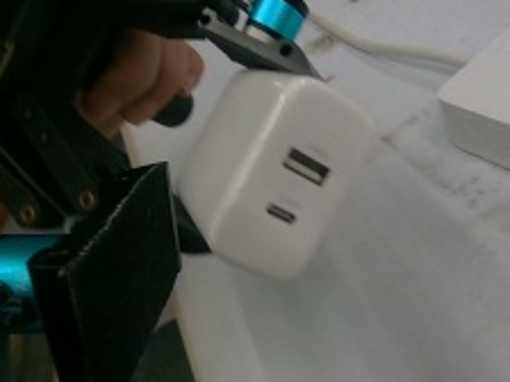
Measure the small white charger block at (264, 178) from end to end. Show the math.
Physical size ≈ 5.3 cm
Edges: (224, 255), (317, 80)
Apparent size = sqrt((317 - 224)^2 + (255 - 80)^2) = 198 px
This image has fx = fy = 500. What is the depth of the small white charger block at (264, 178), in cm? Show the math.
Depth = focal length * physical size / apparent size = 500 * 5.3 / 198 = 13.4 cm
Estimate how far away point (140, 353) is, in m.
0.090
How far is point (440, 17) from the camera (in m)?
0.338
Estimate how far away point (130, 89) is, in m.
0.195
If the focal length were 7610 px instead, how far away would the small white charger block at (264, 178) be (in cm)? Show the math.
Depth = focal length * physical size / apparent size = 7610 * 5.3 / 198 = 203.7 cm
